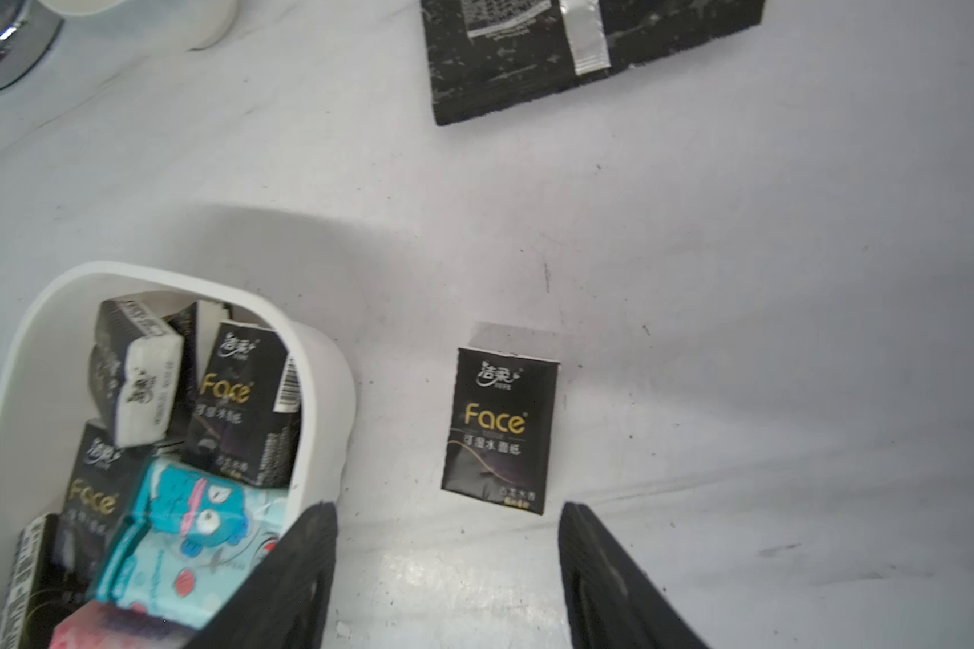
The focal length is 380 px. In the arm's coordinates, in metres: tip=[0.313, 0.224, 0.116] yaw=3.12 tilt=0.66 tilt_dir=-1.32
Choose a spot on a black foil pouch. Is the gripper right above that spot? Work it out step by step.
Black foil pouch: pixel (505, 388)
Spot straight below the gripper: (486, 461)
Error right in the picture ≈ 0.008 m
Error up in the picture ≈ 0.029 m
Picture right, in the arm's axes = (cos(yaw), sin(yaw)) = (cos(3.12), sin(3.12)) = (-1.000, 0.022)
Picture up, in the arm's axes = (-sin(yaw), cos(yaw)) = (-0.022, -1.000)
Move = error right × picture right + error up × picture up = 0.008 × (-1.000, 0.022) + 0.029 × (-0.022, -1.000) = (-0.009, -0.029) m
New position = tip + move = (0.313, 0.224) + (-0.009, -0.029) = (0.304, 0.195) m
Distance to move = √((-0.009)² + (-0.029)²) = 0.030 m
Lined up (within 0.02 m)? 0.030 ≥ 0.02, so no
